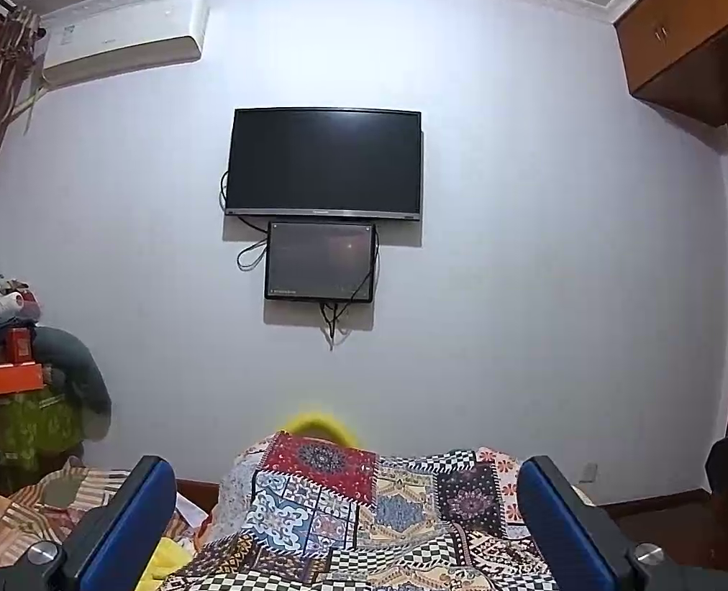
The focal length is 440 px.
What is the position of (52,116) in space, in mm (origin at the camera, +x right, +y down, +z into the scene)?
(-1498, -926, 1649)

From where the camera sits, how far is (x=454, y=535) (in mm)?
663

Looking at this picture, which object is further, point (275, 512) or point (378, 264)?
point (378, 264)

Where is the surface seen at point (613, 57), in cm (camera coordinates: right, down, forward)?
(126.1, -123.8, 174.3)

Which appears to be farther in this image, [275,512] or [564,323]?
[564,323]

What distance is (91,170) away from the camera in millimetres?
1649

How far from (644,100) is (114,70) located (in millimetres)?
2576

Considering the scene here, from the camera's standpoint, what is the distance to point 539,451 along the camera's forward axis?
170.8cm

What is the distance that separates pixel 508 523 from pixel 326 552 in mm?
394

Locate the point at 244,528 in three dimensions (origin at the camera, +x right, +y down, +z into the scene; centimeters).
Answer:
(-19.7, 38.0, 63.8)

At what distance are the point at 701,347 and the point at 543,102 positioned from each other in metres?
1.406

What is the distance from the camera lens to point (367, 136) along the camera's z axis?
161.8cm

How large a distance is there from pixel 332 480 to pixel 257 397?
87.7 cm

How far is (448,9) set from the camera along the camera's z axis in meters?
1.714

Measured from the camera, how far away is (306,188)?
1.606 meters

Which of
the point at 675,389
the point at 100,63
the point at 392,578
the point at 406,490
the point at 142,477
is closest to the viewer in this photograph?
the point at 142,477

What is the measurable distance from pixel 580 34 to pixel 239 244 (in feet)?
6.299

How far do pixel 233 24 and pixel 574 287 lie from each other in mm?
1885

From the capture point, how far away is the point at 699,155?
5.756 ft

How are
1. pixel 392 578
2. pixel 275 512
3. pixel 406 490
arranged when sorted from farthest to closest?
pixel 406 490 → pixel 275 512 → pixel 392 578

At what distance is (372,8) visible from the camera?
1.701 meters

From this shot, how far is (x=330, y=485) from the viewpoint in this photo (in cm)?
84.1

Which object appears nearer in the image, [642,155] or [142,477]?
[142,477]
